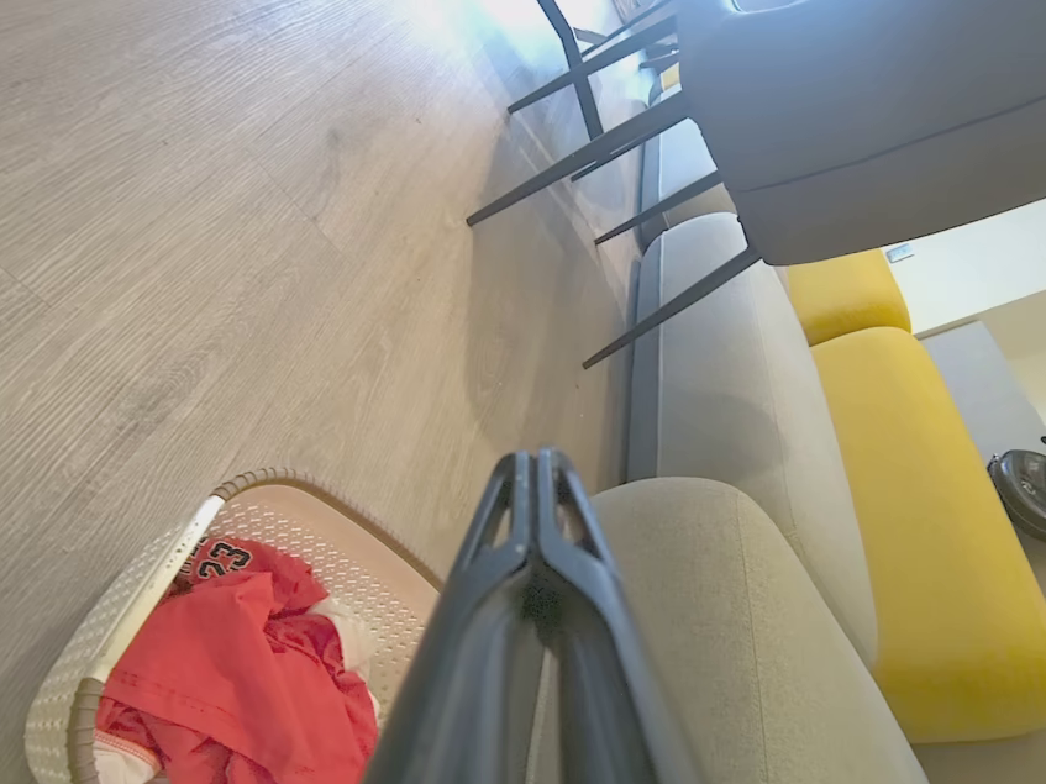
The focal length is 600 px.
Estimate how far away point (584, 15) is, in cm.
215.8
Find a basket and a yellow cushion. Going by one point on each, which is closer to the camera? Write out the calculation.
Basket: pixel (274, 510), depth ~ 45.0 cm
Yellow cushion: pixel (972, 658), depth ~ 131.3 cm
Comparison: 45.0 < 131.3
Closer: basket
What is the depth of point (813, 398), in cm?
143.3
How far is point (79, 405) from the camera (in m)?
0.462
